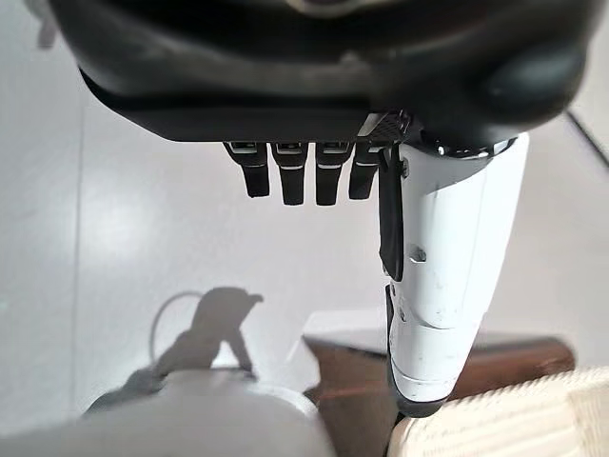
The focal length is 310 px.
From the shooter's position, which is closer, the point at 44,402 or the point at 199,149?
the point at 44,402

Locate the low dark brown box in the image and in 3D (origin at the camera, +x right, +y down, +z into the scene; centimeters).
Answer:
(352, 366), at (7.5, 27.1, 59.1)

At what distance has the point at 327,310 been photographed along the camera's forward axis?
2.019ft

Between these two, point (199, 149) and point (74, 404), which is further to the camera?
point (199, 149)

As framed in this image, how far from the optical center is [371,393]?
58.2 centimetres

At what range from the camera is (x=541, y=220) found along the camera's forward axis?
2.509 ft

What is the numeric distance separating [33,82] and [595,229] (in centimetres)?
135.2

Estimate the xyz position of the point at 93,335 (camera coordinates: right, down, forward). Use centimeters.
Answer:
(-36.7, 18.7, 51.8)

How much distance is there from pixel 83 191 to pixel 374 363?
64.9 cm

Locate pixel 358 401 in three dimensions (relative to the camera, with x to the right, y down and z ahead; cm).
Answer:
(8.3, 32.6, 57.1)

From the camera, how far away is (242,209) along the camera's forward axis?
2.113ft

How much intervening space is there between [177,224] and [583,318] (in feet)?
3.000

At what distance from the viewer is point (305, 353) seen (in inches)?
22.89

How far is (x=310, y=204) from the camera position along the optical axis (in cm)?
68.0

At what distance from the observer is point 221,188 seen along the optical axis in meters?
0.650

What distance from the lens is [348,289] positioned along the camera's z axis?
2.090 feet

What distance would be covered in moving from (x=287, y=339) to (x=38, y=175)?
564mm
